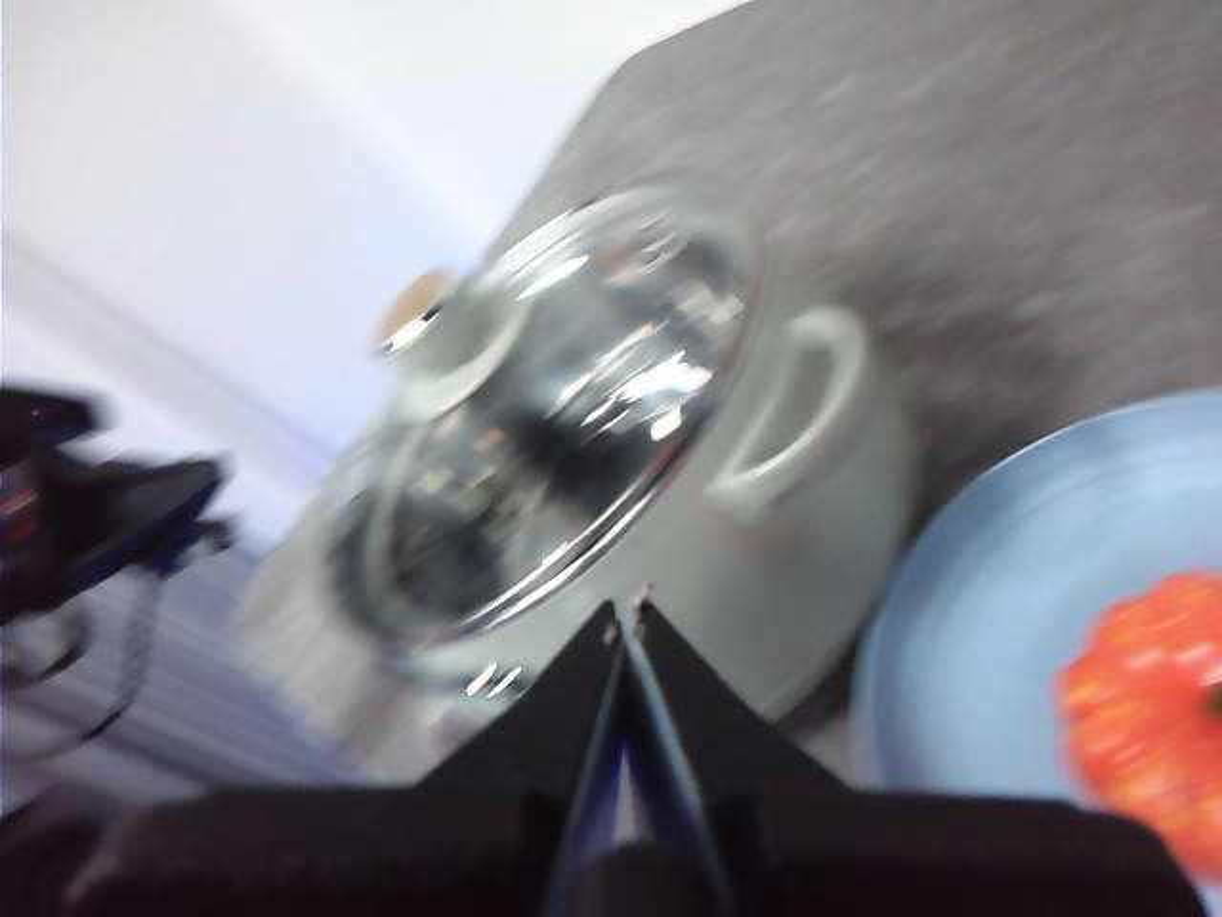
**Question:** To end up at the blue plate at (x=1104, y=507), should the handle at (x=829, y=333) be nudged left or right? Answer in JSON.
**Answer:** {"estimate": "right"}

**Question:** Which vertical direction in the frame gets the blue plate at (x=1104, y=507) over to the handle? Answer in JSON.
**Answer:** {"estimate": "up"}

